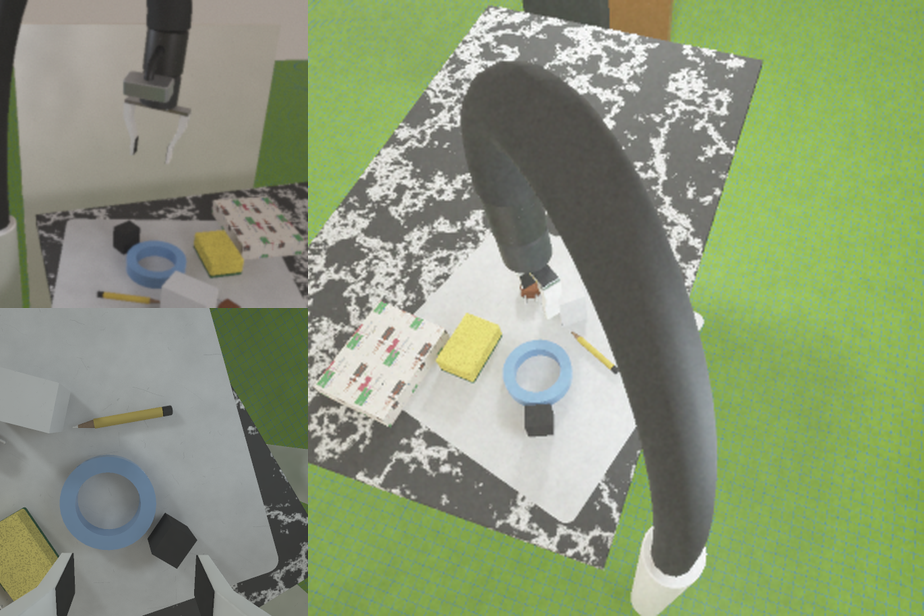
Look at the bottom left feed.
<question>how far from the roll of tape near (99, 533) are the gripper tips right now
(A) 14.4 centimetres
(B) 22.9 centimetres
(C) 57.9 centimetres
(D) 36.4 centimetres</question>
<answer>(B)</answer>
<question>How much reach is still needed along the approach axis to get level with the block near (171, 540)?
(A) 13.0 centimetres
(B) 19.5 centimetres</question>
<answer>(B)</answer>
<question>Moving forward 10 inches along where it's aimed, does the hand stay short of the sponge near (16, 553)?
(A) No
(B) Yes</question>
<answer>(A)</answer>
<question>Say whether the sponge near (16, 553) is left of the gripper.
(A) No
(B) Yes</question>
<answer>(B)</answer>
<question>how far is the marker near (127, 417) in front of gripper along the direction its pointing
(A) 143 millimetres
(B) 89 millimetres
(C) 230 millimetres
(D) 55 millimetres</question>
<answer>(C)</answer>
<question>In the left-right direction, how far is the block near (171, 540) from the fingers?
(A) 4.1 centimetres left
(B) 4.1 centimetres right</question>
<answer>(B)</answer>
